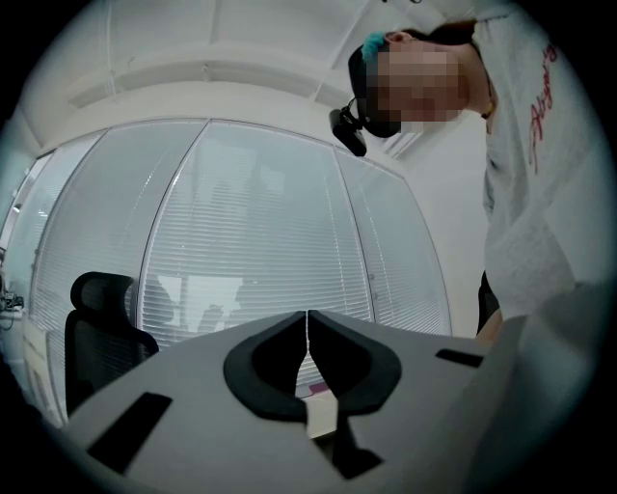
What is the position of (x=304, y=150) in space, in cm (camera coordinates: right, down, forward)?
(-3.2, -75.2, 103.0)

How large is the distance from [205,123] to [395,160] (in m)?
2.255

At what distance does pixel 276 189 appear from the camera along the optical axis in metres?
0.791

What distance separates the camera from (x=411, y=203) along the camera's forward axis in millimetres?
1414

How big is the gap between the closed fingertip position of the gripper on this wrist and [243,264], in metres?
0.558

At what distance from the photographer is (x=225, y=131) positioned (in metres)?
0.813

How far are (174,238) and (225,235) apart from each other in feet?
0.748

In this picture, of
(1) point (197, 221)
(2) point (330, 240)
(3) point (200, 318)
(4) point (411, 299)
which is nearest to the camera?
(3) point (200, 318)

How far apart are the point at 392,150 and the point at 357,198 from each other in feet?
4.704

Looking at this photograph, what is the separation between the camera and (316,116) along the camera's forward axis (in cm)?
138.2

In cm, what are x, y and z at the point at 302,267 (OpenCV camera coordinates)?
(-2.8, 10.8, 68.6)

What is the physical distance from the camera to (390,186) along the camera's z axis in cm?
134.9

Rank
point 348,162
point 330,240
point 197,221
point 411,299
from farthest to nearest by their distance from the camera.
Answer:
point 348,162, point 411,299, point 330,240, point 197,221

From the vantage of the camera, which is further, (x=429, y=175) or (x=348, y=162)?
(x=429, y=175)

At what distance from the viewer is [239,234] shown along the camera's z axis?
0.626 m

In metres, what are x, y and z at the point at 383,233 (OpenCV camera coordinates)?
(0.556, -0.090, 1.007)

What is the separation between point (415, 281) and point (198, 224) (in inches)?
56.67

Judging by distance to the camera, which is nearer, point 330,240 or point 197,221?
point 197,221

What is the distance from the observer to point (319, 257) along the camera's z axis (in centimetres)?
74.1

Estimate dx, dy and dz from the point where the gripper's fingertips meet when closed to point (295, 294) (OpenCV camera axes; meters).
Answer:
(-0.065, 0.168, 0.517)

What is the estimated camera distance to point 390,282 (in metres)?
0.865

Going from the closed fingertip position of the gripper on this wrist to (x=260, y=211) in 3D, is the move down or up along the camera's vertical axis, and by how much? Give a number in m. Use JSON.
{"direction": "up", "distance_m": 0.223}

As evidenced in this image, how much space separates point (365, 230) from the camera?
3.097ft

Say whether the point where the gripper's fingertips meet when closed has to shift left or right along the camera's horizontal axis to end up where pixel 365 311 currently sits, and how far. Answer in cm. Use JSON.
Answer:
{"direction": "right", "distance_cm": 30.5}

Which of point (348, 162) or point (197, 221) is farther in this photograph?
point (348, 162)

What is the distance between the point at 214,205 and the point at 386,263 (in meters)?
1.064

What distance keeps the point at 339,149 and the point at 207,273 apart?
1452 millimetres
